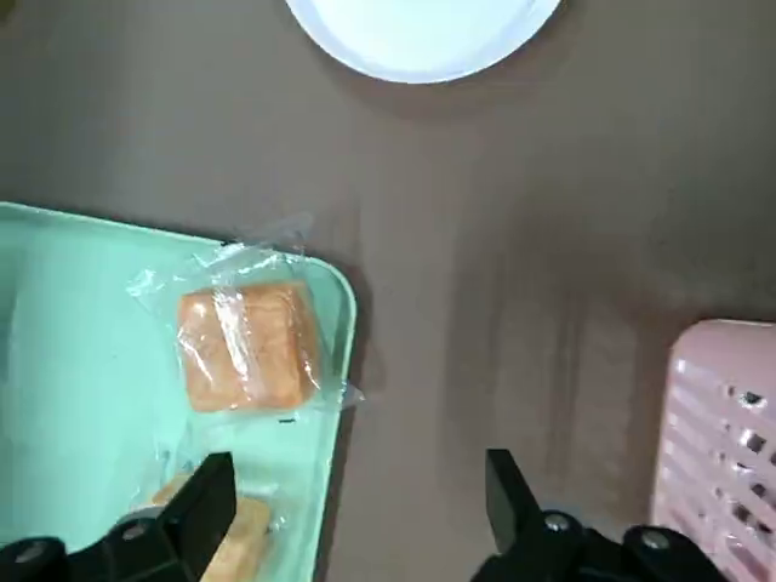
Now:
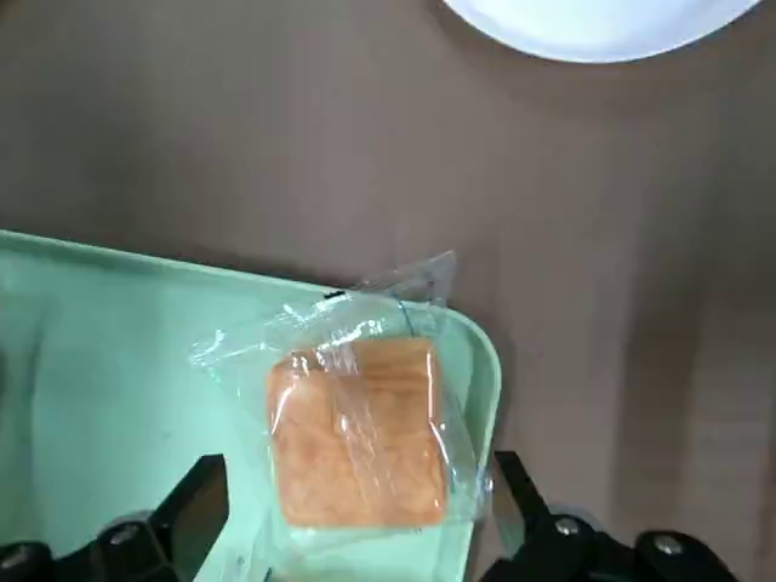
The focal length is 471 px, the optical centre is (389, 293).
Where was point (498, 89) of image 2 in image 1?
[357, 99]
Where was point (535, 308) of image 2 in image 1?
[384, 261]
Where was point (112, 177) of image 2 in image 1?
[73, 158]
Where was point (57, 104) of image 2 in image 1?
[30, 101]
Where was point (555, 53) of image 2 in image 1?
[391, 76]
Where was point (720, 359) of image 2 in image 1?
[516, 300]
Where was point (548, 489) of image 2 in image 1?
[395, 397]
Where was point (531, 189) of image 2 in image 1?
[381, 173]
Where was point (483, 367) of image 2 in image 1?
[343, 303]
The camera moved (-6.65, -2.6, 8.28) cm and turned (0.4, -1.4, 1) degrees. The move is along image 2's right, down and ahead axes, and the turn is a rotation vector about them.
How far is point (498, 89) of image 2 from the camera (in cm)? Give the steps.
In image 1: (357, 99)
Lens distortion: small
Corrected for the turn = (357, 99) rotated by (-0.4, 1.4, -1) degrees = (365, 104)
Parallax in x = 365 - 498 = -133 px
Pixels from centre = 365 - 389 = -24 px
Depth = (focal length · move right - pixels from centre · move ahead) / parallax = (471 · (-6.65) - (-24) · 8.28) / (-133) = (-3132.15 - (-198.72)) / (-133) = -2933.43 / (-133) = 22.1 cm
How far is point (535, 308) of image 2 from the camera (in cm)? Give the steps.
In image 1: (384, 261)
Lens distortion: small
Corrected for the turn = (384, 261) rotated by (-0.4, 1.4, -1) degrees = (395, 264)
Parallax in x = 395 - 535 = -140 px
Pixels from centre = 395 - 389 = 6 px
Depth = (focal length · move right - pixels from centre · move ahead) / parallax = (471 · (-6.65) - 6 · 8.28) / (-140) = (-3132.15 - 49.68) / (-140) = -3181.83 / (-140) = 22.7 cm
